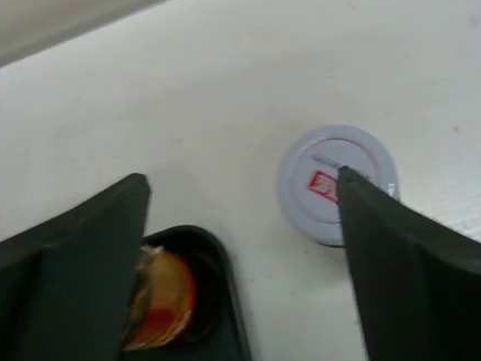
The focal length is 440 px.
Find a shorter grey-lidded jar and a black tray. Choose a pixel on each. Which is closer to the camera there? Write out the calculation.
Shorter grey-lidded jar: pixel (306, 178), depth ≈ 23.0 cm
Black tray: pixel (221, 359), depth ≈ 29.7 cm
Compare the depths: 23.0 < 29.7
Closer to the camera: shorter grey-lidded jar
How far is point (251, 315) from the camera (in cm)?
30.4
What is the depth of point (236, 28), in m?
0.41
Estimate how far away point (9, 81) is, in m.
0.49
